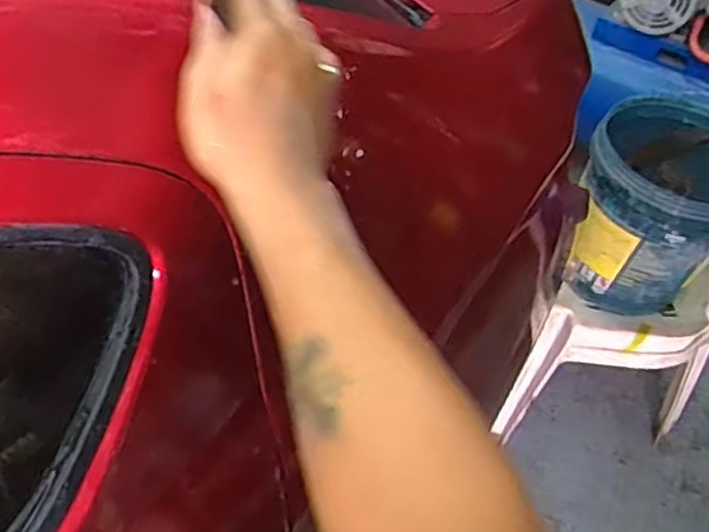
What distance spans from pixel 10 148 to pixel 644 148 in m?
1.269

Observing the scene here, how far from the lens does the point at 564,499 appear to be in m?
1.726

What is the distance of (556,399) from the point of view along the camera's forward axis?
5.992 ft

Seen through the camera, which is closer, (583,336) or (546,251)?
(546,251)

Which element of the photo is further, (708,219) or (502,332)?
(708,219)

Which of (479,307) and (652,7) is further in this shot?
(652,7)

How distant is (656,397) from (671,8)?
1.075 meters

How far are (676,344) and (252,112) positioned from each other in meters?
1.315

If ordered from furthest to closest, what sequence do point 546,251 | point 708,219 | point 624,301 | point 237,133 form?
1. point 624,301
2. point 708,219
3. point 546,251
4. point 237,133

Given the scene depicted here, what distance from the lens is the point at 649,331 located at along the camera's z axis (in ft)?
4.794

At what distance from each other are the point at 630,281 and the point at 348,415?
1.213m

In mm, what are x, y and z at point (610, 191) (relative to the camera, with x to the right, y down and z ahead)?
(454, -132, 1297)

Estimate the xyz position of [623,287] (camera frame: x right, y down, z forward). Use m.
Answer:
(0.528, 0.042, 1.435)

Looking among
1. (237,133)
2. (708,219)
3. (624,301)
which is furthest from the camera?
(624,301)

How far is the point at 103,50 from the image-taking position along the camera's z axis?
379mm

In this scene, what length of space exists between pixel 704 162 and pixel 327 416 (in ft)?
4.127

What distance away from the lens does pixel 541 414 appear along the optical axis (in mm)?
1815

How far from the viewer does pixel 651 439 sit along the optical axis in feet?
5.842

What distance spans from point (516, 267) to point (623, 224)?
0.364 metres

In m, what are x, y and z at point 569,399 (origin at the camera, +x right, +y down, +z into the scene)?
(0.535, 0.333, 1.805)

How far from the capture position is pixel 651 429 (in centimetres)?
178.9

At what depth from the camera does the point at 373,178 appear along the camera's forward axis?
1.339m

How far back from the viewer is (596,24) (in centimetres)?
221.4
